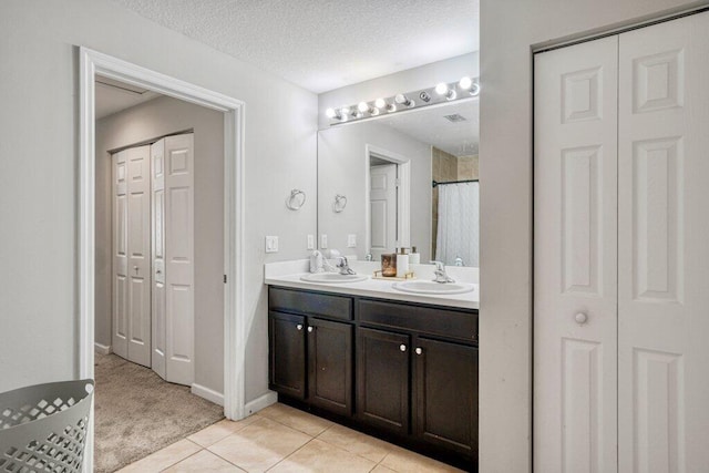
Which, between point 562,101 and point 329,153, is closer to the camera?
point 562,101

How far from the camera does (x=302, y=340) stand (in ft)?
8.63

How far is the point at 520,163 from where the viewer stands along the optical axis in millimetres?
1717

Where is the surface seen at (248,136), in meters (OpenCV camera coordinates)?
(-0.73, -0.68, 2.67)

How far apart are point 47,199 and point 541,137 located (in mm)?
2194

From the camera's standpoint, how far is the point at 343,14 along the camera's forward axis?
80.7 inches

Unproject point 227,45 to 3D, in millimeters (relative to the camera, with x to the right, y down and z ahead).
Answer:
(-785, -1179, 2402)

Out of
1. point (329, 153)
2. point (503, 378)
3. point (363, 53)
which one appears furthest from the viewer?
point (329, 153)

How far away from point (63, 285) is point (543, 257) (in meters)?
2.16

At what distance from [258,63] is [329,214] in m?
1.24

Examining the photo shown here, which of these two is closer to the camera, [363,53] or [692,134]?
[692,134]

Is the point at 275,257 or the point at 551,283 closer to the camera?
the point at 551,283

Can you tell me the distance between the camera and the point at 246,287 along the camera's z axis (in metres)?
2.66

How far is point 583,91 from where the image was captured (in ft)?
5.30

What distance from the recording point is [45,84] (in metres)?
1.71

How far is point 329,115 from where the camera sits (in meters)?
3.15

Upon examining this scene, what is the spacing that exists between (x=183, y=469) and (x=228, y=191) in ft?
5.36

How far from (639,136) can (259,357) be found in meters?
2.53

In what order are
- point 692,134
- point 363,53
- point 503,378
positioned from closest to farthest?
point 692,134, point 503,378, point 363,53

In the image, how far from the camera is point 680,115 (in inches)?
56.7

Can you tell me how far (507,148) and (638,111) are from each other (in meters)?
0.49

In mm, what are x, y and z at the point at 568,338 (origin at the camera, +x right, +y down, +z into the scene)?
(911, 433, 1650)

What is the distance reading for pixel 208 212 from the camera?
9.40 feet
